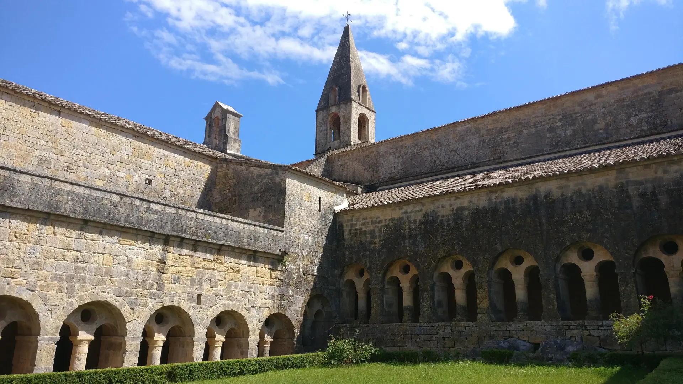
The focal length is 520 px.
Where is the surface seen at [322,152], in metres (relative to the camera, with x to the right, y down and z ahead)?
(-1.08, -2.28, 30.36)

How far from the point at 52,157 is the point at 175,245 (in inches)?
193

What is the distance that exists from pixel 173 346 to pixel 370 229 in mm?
7259

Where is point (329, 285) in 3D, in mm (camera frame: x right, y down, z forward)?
(-403, 3159, 17688)

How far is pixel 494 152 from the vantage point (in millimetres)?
20453

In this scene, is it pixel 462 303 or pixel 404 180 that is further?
pixel 404 180

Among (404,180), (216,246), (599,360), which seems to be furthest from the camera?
(404,180)

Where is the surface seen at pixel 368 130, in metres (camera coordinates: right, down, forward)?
(1.63, -3.68, 31.34)

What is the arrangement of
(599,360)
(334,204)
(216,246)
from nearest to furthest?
(599,360) < (216,246) < (334,204)

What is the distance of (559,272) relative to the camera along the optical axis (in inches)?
545

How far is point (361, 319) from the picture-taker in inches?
695

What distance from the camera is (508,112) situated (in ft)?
66.8

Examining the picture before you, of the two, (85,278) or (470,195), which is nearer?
(85,278)

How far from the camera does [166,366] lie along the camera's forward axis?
11.5 m

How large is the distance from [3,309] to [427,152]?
16242 millimetres

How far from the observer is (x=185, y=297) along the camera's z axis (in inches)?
532

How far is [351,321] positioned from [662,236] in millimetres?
9603

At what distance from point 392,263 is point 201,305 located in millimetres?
6328

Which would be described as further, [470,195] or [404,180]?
[404,180]

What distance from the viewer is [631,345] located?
35.1 feet

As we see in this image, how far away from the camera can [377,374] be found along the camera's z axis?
461 inches

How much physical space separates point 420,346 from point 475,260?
3084mm

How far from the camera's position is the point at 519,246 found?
1438cm
